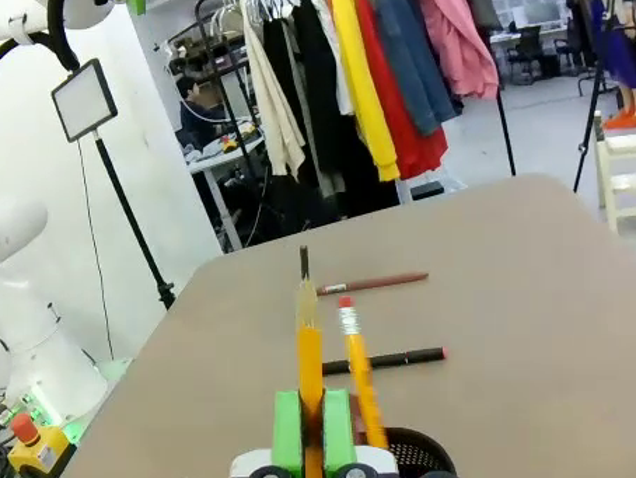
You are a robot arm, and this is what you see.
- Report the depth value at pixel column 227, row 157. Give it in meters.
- 2.798m
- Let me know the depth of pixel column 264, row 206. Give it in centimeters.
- 332.8cm
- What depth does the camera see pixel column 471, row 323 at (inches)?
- 17.9in
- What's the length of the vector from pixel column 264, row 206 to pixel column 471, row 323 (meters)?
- 2.929m
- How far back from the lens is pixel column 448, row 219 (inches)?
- 27.4in
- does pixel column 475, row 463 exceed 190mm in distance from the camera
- yep
